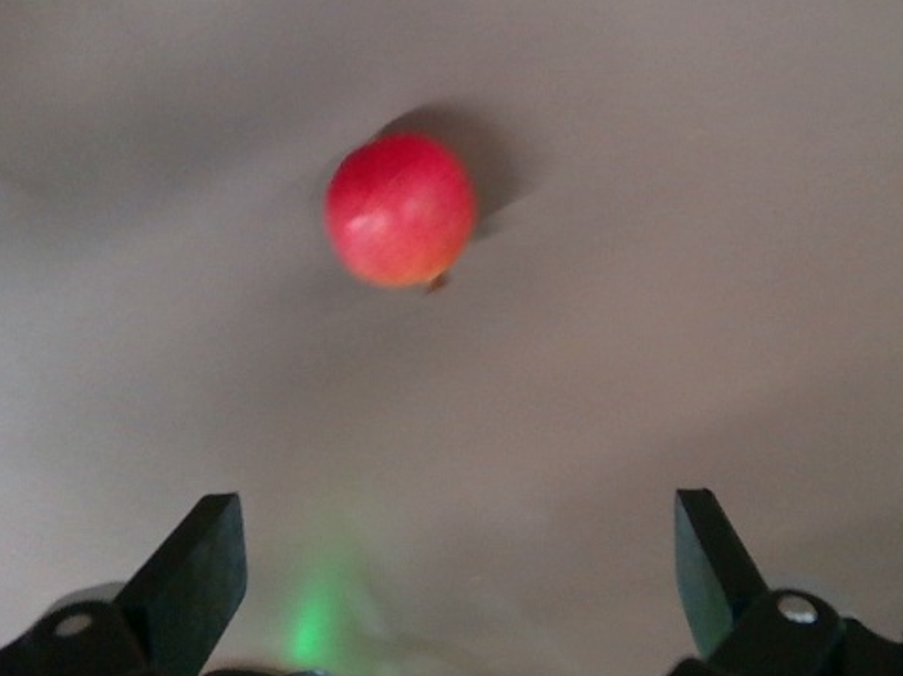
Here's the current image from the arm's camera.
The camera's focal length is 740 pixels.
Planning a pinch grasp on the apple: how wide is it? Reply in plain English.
The true width of the apple is 7.6 cm.

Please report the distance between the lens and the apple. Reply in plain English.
Relative to the camera, the apple sits at a depth of 35.5 cm.

